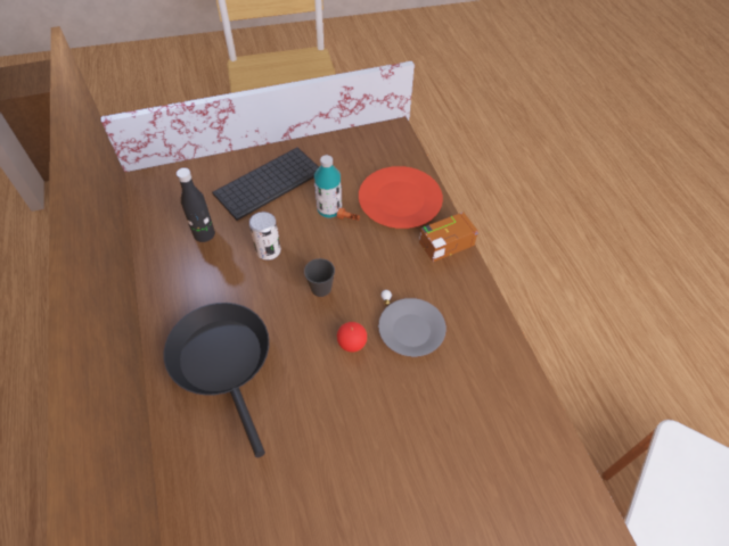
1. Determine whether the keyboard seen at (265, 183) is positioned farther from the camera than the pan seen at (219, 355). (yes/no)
yes
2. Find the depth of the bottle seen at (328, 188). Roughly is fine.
~1.5 metres
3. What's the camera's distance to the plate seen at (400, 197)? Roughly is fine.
~1.6 metres
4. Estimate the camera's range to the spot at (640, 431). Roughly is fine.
~2.0 metres
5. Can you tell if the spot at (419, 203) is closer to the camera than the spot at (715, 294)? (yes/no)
yes
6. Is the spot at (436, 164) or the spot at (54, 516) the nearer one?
the spot at (54, 516)
